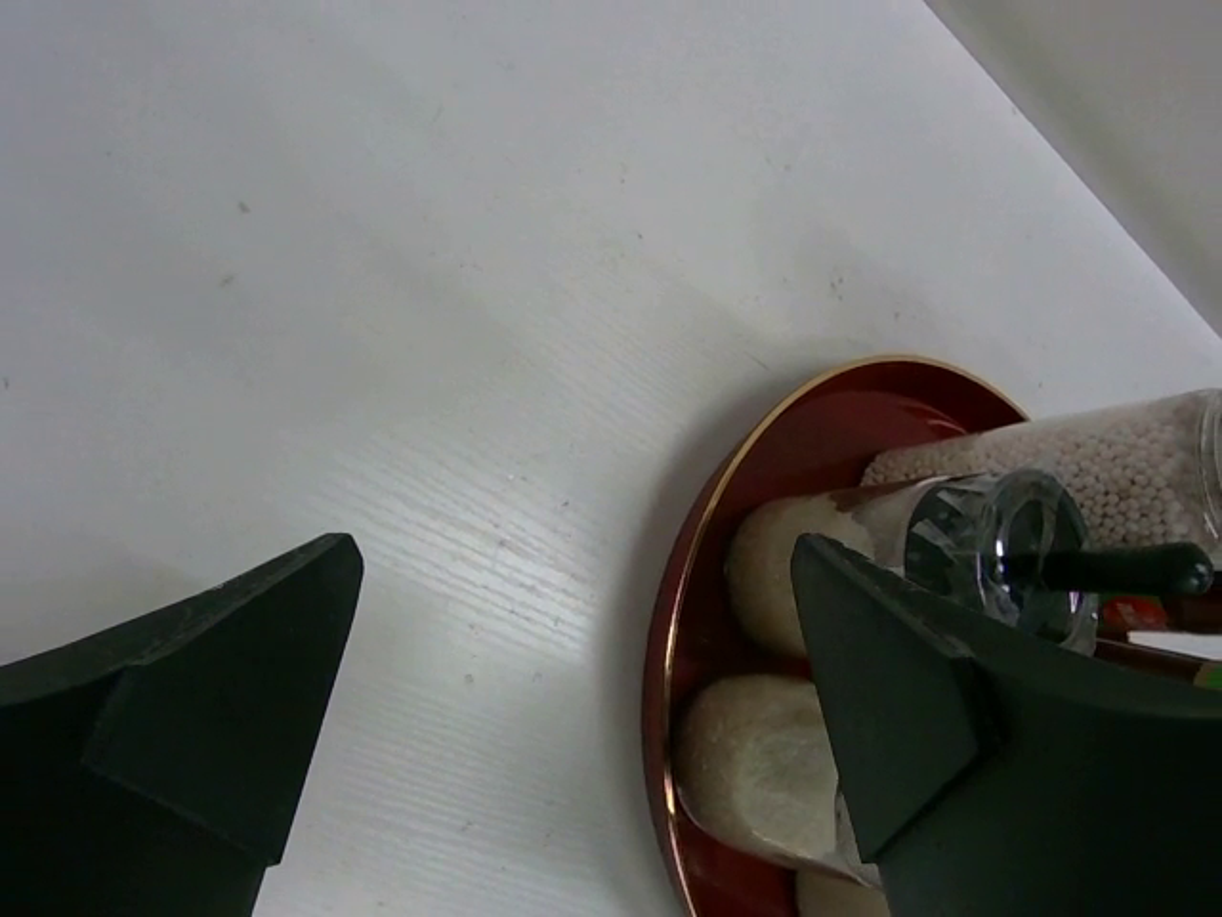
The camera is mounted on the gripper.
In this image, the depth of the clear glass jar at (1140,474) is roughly 235 mm.
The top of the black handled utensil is 152 mm above the table.
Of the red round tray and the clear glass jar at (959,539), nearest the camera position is the clear glass jar.
